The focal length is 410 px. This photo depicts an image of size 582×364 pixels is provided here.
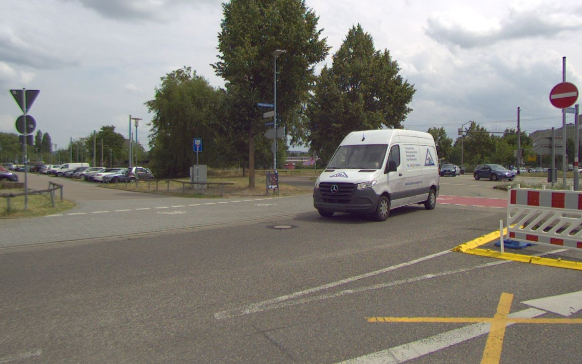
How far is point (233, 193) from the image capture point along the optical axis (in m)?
20.1

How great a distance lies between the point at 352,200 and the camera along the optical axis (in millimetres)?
11336

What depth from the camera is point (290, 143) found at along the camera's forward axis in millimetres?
55217

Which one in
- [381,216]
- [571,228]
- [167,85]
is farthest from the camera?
[167,85]

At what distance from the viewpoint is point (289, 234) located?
847 cm

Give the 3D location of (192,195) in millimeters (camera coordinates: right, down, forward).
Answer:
(-4638, 589, 19455)

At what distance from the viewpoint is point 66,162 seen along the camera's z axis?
202 feet

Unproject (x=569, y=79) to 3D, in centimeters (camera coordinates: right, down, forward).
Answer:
(645, -227, 948)

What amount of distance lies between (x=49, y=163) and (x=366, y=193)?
2931 inches

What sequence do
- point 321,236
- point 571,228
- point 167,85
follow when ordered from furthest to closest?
point 167,85 → point 571,228 → point 321,236

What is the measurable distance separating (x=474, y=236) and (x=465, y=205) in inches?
273

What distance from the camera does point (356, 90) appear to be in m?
29.1

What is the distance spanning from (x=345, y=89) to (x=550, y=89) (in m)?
21.5

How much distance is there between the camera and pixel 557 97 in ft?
31.5

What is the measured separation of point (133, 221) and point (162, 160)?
122 feet

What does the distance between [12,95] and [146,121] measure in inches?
1553

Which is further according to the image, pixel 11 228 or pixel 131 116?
pixel 131 116

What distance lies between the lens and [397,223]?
33.1ft

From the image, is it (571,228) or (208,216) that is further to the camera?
(208,216)

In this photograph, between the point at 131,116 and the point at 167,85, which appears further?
the point at 167,85

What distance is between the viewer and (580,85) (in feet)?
30.4

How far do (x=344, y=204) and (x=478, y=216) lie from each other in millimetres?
3673

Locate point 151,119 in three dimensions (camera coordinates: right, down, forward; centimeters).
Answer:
(-1734, -752, 5073)
